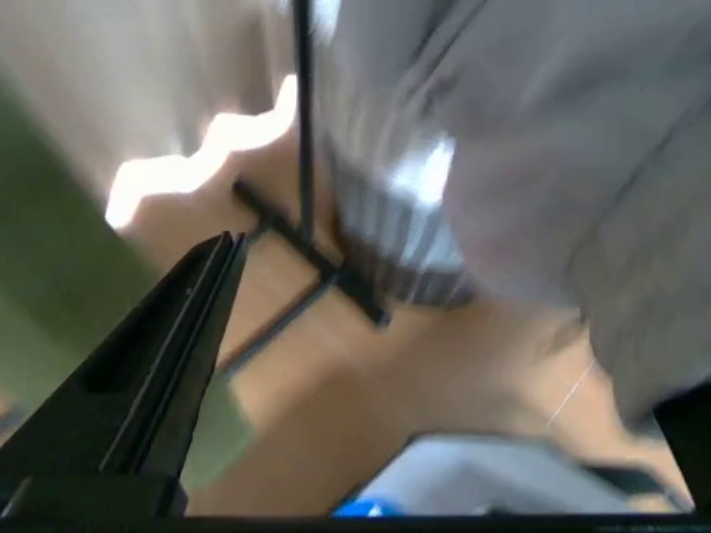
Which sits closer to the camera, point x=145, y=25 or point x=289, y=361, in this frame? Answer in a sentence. Point x=145, y=25 is closer.
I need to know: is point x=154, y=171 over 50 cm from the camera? Yes
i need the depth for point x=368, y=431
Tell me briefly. About 73.2 cm from the camera.
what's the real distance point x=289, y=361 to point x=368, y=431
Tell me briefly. Around 16.4 cm, point to point.
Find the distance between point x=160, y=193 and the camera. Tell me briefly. 87.3 cm, roughly.
